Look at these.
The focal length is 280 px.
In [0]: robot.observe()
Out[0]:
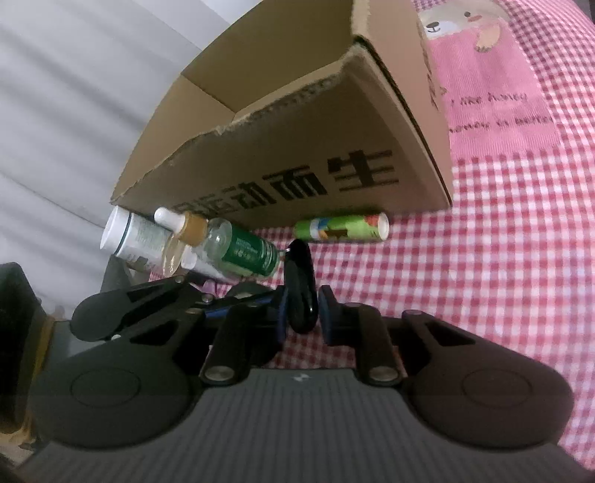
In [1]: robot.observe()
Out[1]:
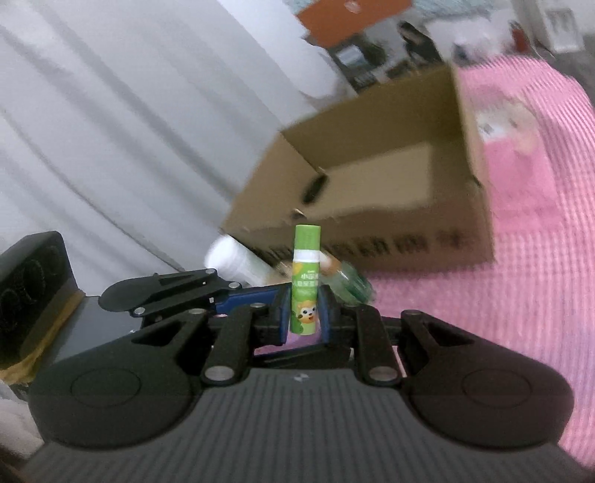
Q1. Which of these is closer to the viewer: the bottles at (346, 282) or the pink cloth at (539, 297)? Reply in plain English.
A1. Between the bottles at (346, 282) and the pink cloth at (539, 297), the one more in the foreground is the pink cloth.

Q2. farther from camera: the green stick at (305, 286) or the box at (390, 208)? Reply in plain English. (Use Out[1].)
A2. Between the box at (390, 208) and the green stick at (305, 286), the one that lies farther from the camera is the box.

